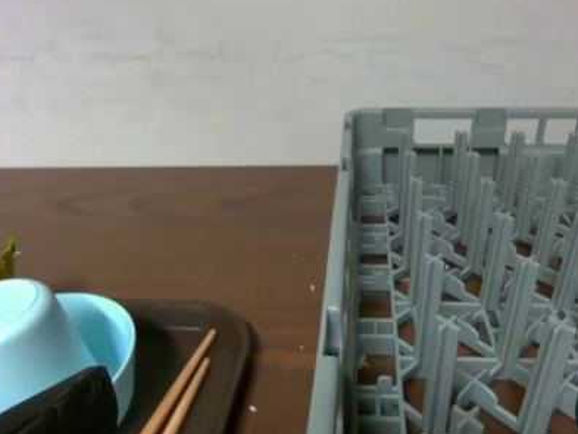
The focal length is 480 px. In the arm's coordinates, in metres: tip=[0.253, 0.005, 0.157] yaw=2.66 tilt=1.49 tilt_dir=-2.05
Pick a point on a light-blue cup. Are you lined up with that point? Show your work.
Light-blue cup: pixel (13, 336)
Where the gripper would land if lowered straight down: below the image
Gap right in the image ≈ -0.161 m
Gap up in the image ≈ 0.110 m
Image right, in the arm's axes = (cos(yaw), sin(yaw)) = (cos(2.66), sin(2.66)) = (-0.886, 0.463)
Image up, in the arm's axes = (-sin(yaw), cos(yaw)) = (-0.463, -0.886)
Move = gap right * image right + gap up * image up = -0.161 * (-0.886, 0.463) + 0.110 * (-0.463, -0.886) = (0.092, -0.172) m
Target = tip + move = (0.253, 0.005) + (0.092, -0.172) = (0.345, -0.167) m
Length of the move = sqrt(0.092^2 + (-0.172)^2) = 0.195 m
Lined up (within 0.02 m)? 0.195 >= 0.02, so no
